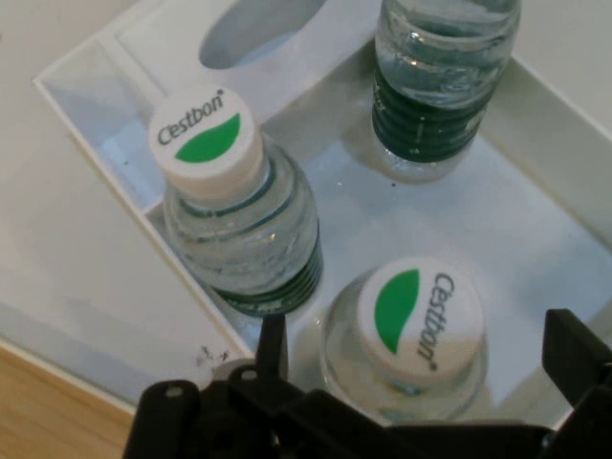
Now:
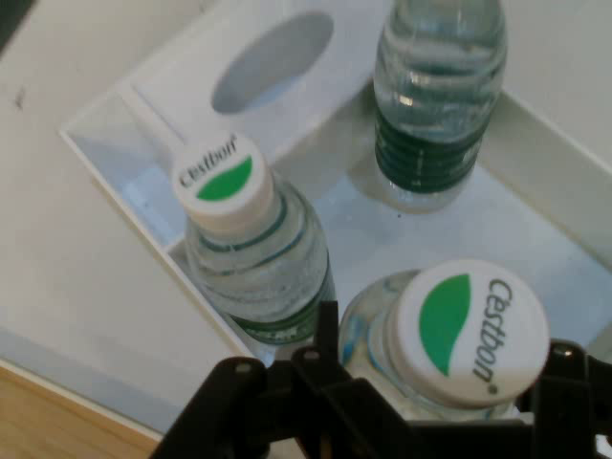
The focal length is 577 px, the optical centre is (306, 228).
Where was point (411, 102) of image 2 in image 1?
[414, 64]
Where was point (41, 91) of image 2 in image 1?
[18, 37]
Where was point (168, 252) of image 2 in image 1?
[147, 216]
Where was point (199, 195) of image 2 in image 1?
[178, 155]
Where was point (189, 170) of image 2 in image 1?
[169, 127]
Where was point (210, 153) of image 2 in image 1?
[194, 109]
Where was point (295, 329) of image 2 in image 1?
[279, 302]
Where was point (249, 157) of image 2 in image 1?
[237, 115]
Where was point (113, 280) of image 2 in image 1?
[90, 242]
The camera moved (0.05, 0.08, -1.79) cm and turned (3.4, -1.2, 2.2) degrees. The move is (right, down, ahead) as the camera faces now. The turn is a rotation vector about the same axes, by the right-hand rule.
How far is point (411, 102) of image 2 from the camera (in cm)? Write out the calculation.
Same point in image 1: (414, 64)
Lens distortion: small
Without the rotation = (414, 64) rotated by (-3.4, 1.2, -2.2) degrees = (419, 96)
Shift in x = 419 - 411 = 8 px, too small to triangulate
Estimated depth ≈ 26.9 cm
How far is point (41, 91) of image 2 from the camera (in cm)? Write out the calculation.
Same point in image 1: (18, 37)
Lens distortion: small
Without the rotation = (18, 37) rotated by (-3.4, 1.2, -2.2) degrees = (31, 87)
Shift in x = 31 - 41 = -10 px
Pixels from centre = 31 - 306 = -275 px
Depth = (focal length × move right - pixels from centre × move ahead) / shift = (577 × 0.05 - (-275) × (-1.79)) / (-10) = (28.85 - 492.25) / (-10) = -463.4 / (-10) = 46.3 cm
